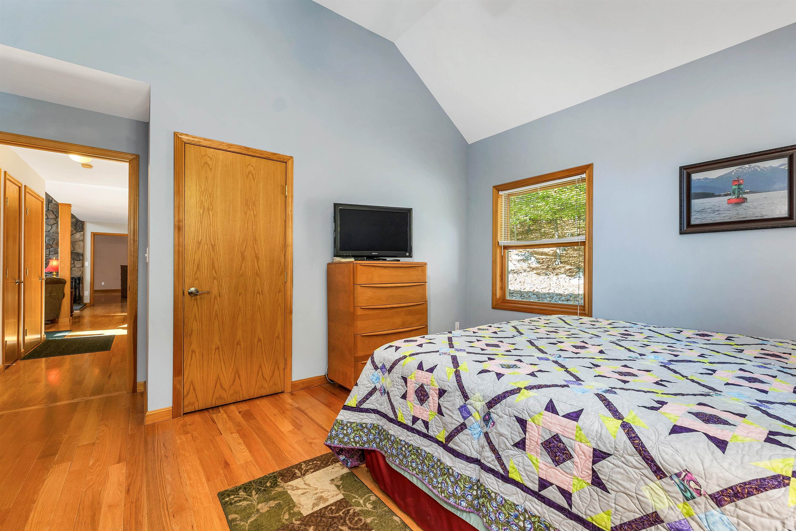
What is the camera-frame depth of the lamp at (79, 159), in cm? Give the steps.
Edge pixels: (69, 156), (91, 160)
Real size across the line of sight ~ 26.5 cm
Size in pixels = sqrt((91 - 69)**2 + (160 - 156)**2) = 22 px
Focal length ~ 310 px
Distance from the camera = focal length * real size / size in pixels = 310 * 26.5 / 22 = 373.4 cm
